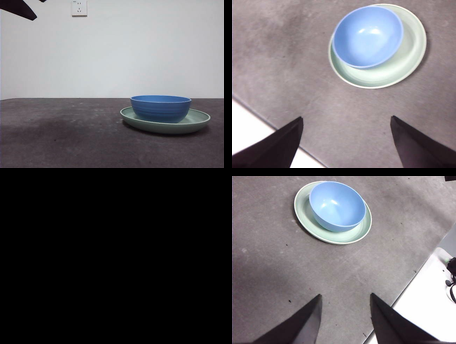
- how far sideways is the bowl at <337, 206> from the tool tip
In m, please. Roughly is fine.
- Left: 0.03 m.
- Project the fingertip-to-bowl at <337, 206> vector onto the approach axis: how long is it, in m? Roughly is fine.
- 0.36 m.
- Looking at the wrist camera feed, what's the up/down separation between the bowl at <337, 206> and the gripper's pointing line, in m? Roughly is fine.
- Up: 0.06 m.
